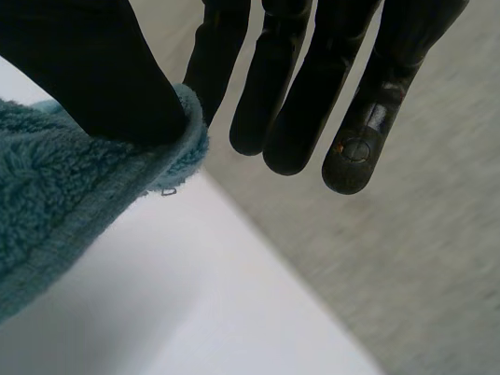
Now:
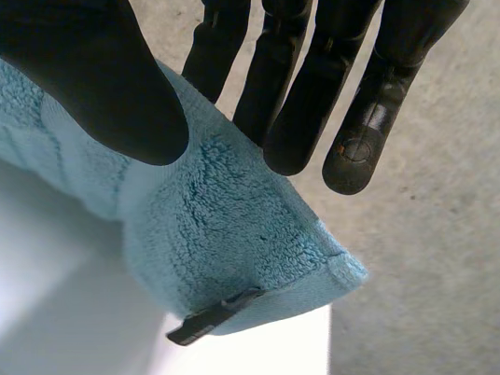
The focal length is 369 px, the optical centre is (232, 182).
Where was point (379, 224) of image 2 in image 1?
[455, 334]
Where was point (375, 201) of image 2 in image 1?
[452, 306]
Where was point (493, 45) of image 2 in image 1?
out of view
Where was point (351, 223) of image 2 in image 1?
[418, 329]
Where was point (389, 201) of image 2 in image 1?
[470, 306]
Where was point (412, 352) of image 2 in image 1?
out of view
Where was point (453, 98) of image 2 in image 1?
out of view
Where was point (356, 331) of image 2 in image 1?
out of view
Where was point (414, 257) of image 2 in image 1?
out of view
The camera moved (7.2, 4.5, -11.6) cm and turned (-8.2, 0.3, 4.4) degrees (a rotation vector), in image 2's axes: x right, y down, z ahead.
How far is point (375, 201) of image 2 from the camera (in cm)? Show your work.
Match in image 1: (452, 306)
Lens distortion: small
Without the rotation = (452, 306) rotated by (8.2, -0.3, -4.4) degrees = (449, 233)
Parallax in x = 449 - 375 = 74 px
Pixels from centre = 449 - 232 = 217 px
Depth = (focal length * move right - pixels from centre * move ahead) / parallax = (369 * 7.2 - 217 * (-11.6)) / 74 = (2656.8 - (-2517.2)) / 74 = 5174 / 74 = 69.9 cm
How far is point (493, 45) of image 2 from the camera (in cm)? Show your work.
Match in image 1: out of view, so can't triangulate
Depth ~ 56.4 cm
